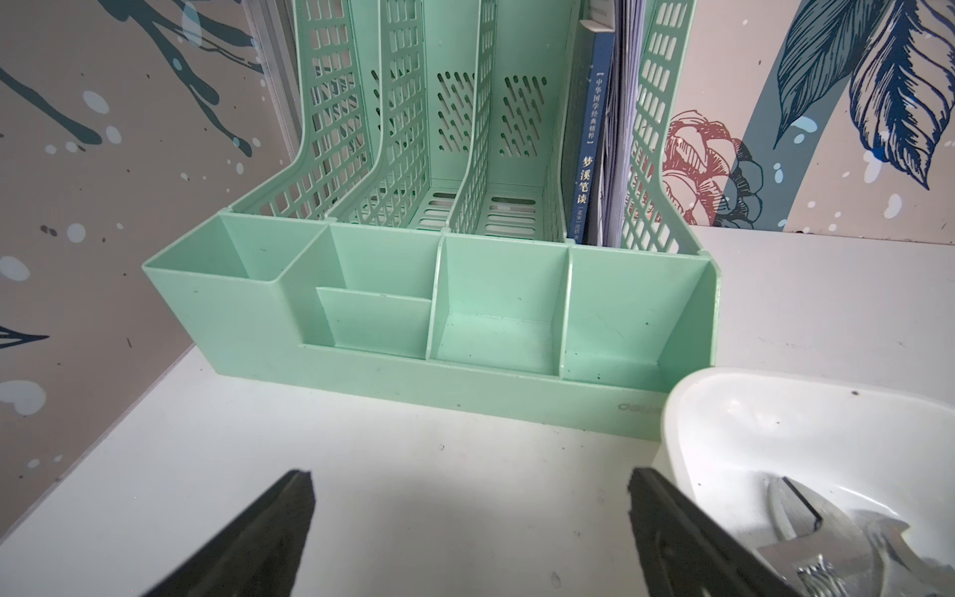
Does reaching the blue book near x=586, y=155 mean moving the hand left or right? right
Does reaching the storage box near x=775, y=414 mean moving the hand left or right? right
How far ahead along the tool axis is the blue book near x=586, y=155 from the TCP? about 13.8 centimeters
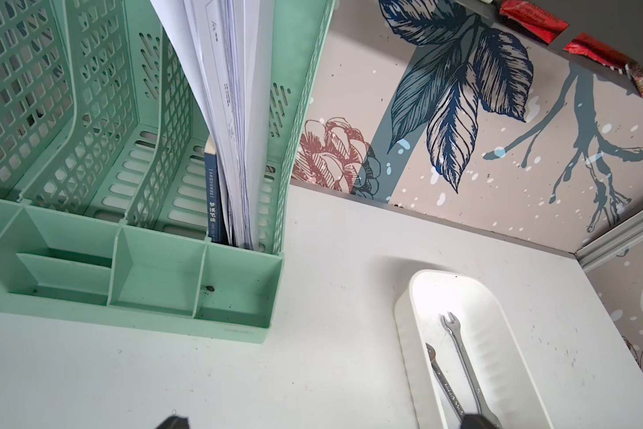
Does reaching the box near x=404, y=339 mean moving the hand left or right? right
How far ahead along the tool axis is the box near x=404, y=339 from the TCP? about 26.1 centimeters
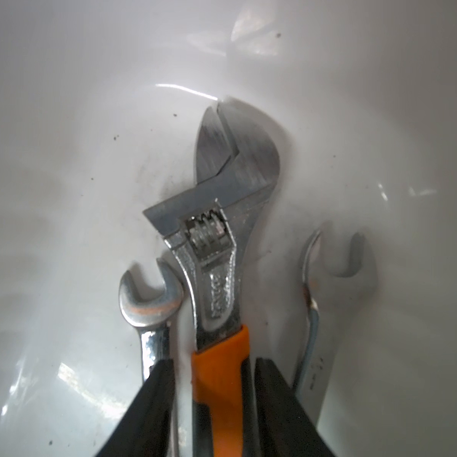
Does reaching the storage box near x=3, y=118 mean moving the hand left or right? left
How far ahead along the tool axis is the storage box near x=3, y=118 from the TCP? about 4.8 centimeters
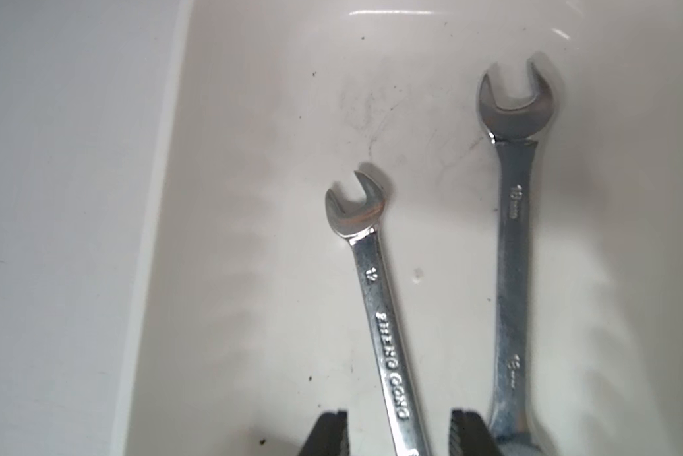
How far ahead along the tool axis is the storage box near x=376, y=63 from the TCP? about 13.4 centimeters
